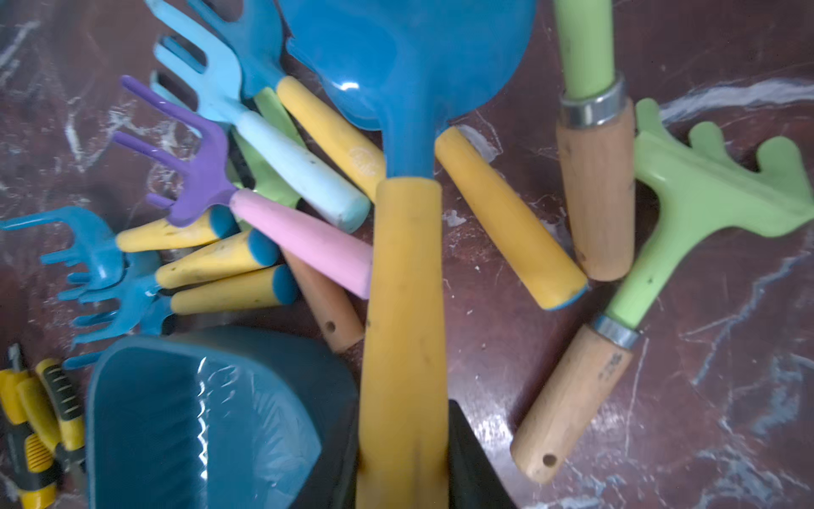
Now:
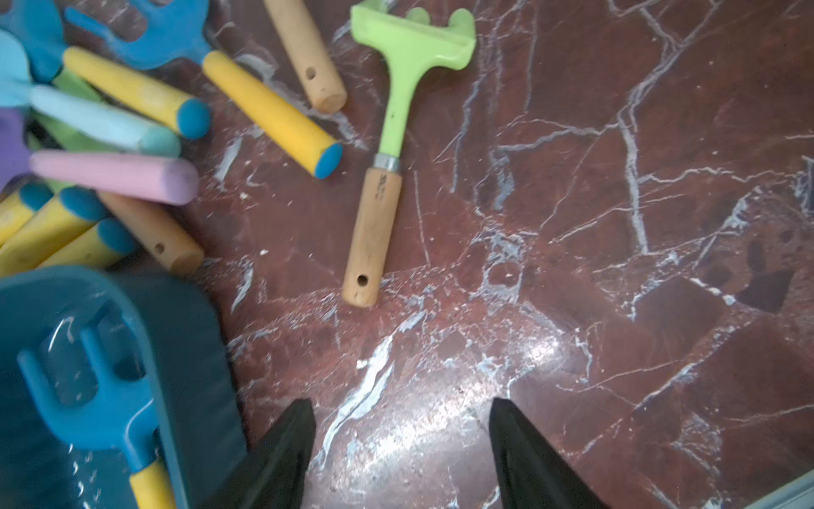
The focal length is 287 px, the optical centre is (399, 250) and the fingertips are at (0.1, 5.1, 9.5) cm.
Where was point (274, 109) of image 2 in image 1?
[521, 226]
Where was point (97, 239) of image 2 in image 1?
[269, 290]
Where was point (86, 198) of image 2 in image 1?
[267, 242]
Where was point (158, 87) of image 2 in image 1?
[373, 154]
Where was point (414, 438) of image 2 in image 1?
out of view
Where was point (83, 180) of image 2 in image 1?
[278, 240]
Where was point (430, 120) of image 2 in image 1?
[693, 285]
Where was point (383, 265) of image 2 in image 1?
[574, 444]
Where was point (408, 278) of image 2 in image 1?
[592, 455]
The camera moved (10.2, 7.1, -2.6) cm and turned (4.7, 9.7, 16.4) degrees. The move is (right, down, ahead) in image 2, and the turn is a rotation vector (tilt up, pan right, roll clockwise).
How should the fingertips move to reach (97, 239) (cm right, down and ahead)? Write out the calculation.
Match in image 1: (269, 290)
Lens distortion: small
Corrected for the turn = (269, 290) rotated by (-4.7, -9.7, -16.4) degrees = (225, 366)
Shift in x = 225 - 97 = 128 px
Pixels from centre = 225 - 399 = -174 px
Depth = (focal length * move right - pixels from centre * move ahead) / shift = (287 * 10.2 - (-174) * (-2.6)) / 128 = (2927.4 - 452.4) / 128 = 2475 / 128 = 19.3 cm
Right of the camera: about -20.4 cm
Down from the camera: about -0.6 cm
Offset = (right, down, depth) - fingertips = (-20.4, -0.6, 19.3) - (0.1, 5.1, 9.5) = (-20.5, -5.7, 9.8) cm
Between the fingers? no
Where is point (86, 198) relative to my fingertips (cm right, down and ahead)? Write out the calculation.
Match in image 1: (267, 242)
Lens distortion: small
Corrected for the turn = (267, 242) rotated by (-4.7, -9.7, -16.4) degrees = (209, 315)
Shift in x = 209 - 86 = 123 px
Pixels from centre = 209 - 399 = -190 px
Depth = (focal length * move right - pixels from centre * move ahead) / shift = (287 * 10.2 - (-190) * (-2.6)) / 123 = (2927.4 - 494) / 123 = 2433.4 / 123 = 19.8 cm
Right of the camera: about -21.7 cm
Down from the camera: about -3.3 cm
Offset = (right, down, depth) - fingertips = (-21.7, -3.3, 19.8) - (0.1, 5.1, 9.5) = (-21.8, -8.4, 10.3) cm
Between the fingers? no
